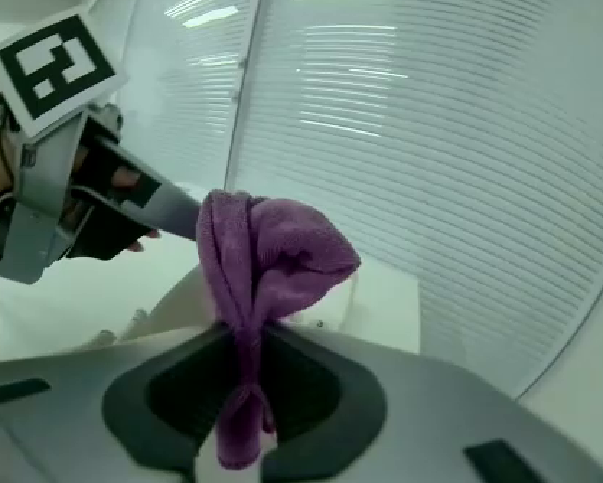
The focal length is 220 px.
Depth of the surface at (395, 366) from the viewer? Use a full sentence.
The z-distance from the camera to the surface at (395, 366) is 6.9 cm.
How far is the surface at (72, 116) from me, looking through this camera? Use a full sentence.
Measured from the camera, the surface at (72, 116) is 5.5 cm away.
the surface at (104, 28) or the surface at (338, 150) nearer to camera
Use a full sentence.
Of the surface at (104, 28) and the surface at (338, 150), the one in front from the camera's view is the surface at (338, 150).
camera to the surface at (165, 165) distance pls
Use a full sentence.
The camera sees the surface at (165, 165) at a depth of 80.2 cm.
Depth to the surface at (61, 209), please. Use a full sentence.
In camera coordinates, the surface at (61, 209) has a depth of 6.9 cm.
